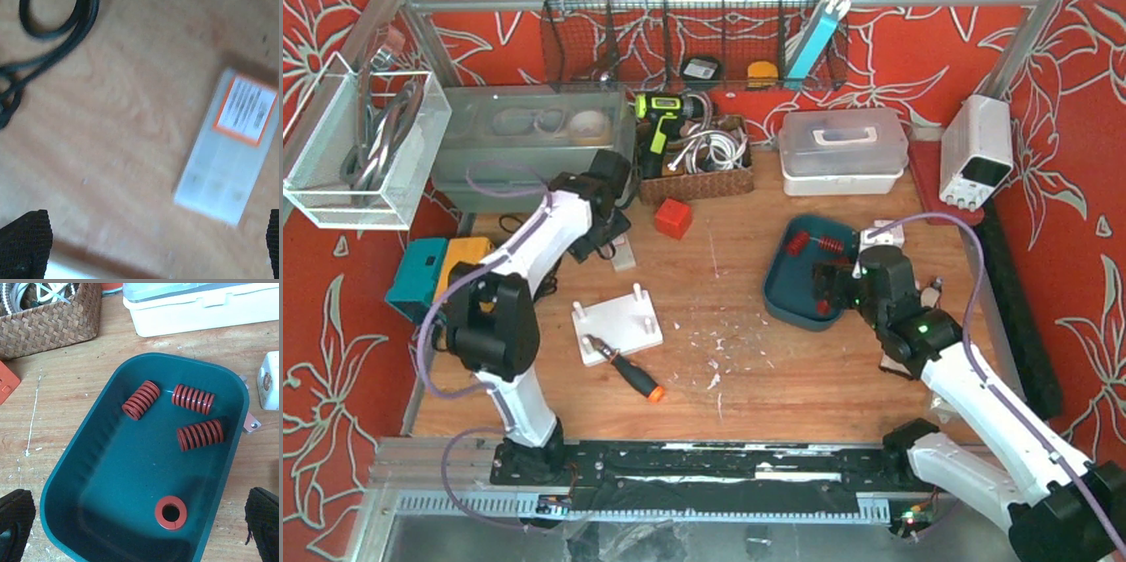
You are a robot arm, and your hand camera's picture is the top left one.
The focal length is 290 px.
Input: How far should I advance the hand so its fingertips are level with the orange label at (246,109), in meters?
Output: Approximately 0.110 meters.
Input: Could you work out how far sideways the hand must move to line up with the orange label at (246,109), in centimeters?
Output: My estimate is 5.9 centimeters to the right.
